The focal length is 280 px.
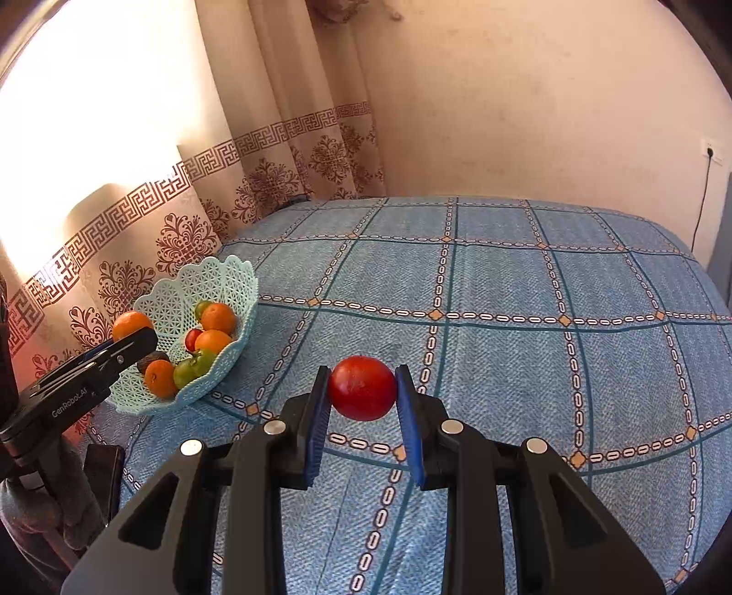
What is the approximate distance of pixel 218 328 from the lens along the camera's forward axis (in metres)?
0.26

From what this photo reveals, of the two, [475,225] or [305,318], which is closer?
[305,318]

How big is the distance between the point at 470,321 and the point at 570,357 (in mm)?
97

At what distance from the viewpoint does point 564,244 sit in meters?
0.29

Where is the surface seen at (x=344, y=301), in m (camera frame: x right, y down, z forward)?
(-0.019, -0.001, 0.286)

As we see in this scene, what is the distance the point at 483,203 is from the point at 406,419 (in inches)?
16.54

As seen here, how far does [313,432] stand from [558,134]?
1.10 meters

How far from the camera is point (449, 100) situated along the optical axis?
76.6 centimetres

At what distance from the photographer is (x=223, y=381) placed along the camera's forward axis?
9.40 inches

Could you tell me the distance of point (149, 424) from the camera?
0.20 meters

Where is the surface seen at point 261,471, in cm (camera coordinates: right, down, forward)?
(-2.5, 4.2, 5.7)

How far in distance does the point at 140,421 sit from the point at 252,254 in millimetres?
288

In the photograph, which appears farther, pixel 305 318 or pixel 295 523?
pixel 305 318

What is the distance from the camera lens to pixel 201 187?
45.7cm

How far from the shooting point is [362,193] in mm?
1072

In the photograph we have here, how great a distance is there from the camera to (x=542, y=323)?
8.53 inches

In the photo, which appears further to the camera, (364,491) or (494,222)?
(494,222)

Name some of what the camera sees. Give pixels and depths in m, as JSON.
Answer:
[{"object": "small glossy red fruit", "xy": [363, 388], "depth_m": 0.105}]
